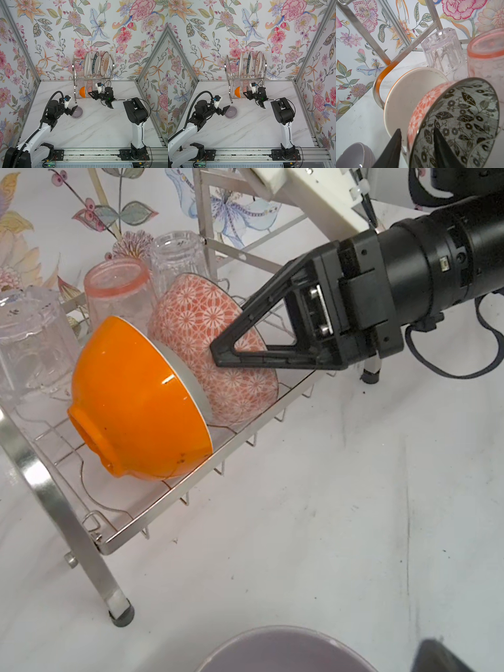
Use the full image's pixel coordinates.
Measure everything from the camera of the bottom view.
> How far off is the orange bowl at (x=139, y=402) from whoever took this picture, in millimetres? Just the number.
262
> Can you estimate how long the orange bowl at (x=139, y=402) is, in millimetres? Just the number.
98
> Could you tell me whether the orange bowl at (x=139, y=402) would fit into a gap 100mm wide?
Yes.
